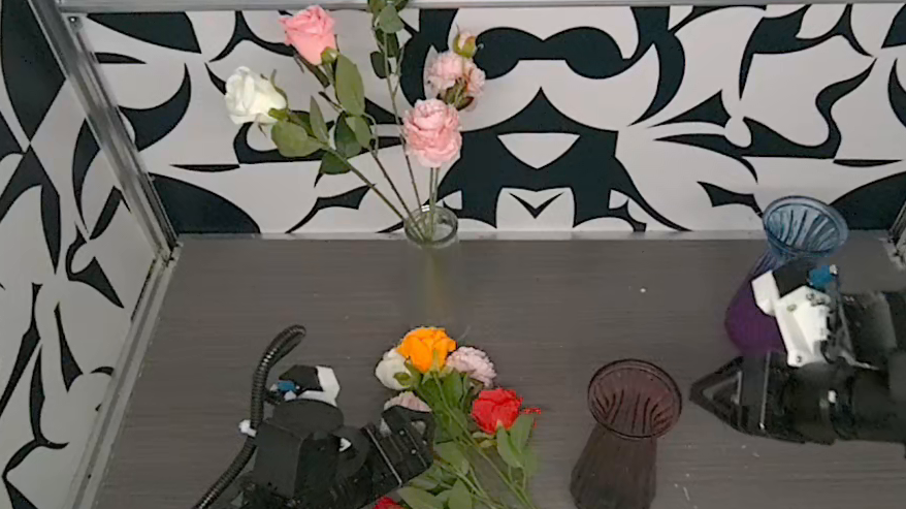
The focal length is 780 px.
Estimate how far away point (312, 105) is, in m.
0.820
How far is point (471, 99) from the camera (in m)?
0.955
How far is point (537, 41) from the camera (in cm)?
103.0
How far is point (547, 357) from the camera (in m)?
1.088
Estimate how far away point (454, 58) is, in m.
0.929
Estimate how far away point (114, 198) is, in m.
1.156
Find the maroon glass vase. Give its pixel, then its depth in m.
(632, 403), 0.844 m
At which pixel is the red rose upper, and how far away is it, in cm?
(495, 410), 97.8 cm
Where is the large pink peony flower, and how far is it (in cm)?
(431, 128), 88.1 cm
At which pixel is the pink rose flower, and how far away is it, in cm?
(314, 31), 84.2 cm
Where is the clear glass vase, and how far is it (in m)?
(429, 225), 0.999 m
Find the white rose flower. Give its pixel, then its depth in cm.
(252, 96), 76.6 cm
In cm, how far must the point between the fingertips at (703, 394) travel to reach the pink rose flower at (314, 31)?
55.5
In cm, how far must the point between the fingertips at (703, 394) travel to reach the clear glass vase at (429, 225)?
44.3
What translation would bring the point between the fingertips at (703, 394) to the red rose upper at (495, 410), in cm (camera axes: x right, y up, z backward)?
-19.0, -4.6, -27.2
